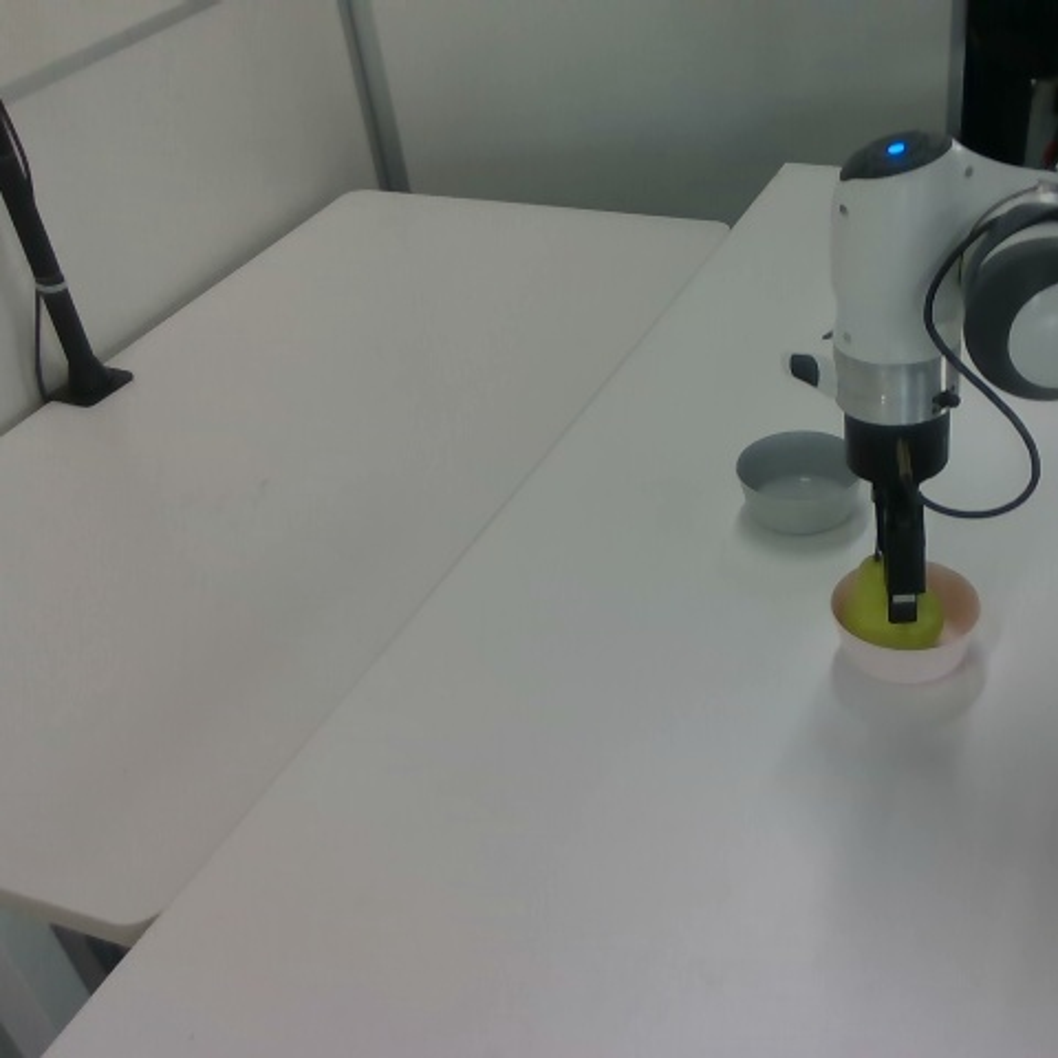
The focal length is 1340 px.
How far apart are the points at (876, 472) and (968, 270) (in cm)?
16.7
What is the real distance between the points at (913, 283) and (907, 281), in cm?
0.5
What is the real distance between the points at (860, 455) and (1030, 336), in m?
0.199
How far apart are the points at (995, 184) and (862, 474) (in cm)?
22.1
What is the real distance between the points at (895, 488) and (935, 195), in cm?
21.4
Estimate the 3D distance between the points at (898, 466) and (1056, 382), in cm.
16.9
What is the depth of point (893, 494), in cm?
94.6
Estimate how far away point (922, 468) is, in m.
0.937
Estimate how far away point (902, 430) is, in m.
0.943
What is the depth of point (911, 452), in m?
0.927
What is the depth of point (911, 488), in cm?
94.3
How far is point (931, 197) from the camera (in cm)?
81.9
